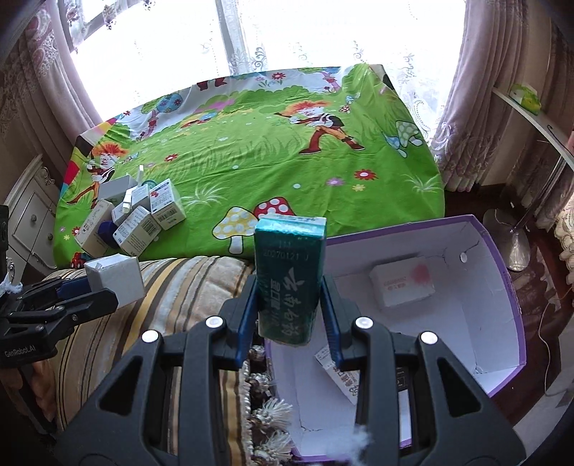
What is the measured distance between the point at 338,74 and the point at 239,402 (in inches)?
30.29

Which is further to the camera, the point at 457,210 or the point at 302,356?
the point at 457,210

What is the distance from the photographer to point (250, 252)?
0.876 ft

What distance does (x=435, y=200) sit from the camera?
0.27 m

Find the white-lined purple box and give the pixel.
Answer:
[495,272]

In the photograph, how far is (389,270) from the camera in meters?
0.29

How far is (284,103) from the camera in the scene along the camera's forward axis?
528 millimetres

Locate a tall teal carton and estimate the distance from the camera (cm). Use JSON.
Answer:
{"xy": [289, 276], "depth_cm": 9.7}

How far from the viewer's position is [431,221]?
244mm

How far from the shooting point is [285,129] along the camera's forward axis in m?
0.43

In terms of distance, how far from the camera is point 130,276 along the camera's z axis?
0.13 meters

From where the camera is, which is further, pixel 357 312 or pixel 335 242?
pixel 335 242

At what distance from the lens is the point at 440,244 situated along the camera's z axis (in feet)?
0.94

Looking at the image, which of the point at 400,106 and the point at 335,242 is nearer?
the point at 335,242

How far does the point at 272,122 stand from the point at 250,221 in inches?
11.02

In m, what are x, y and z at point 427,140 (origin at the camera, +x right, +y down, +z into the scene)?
(0.705, -0.424, 0.930)

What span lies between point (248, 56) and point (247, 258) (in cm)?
69.3

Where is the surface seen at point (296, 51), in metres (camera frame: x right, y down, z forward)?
(0.018, -0.580, 0.586)

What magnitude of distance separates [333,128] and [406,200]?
224mm
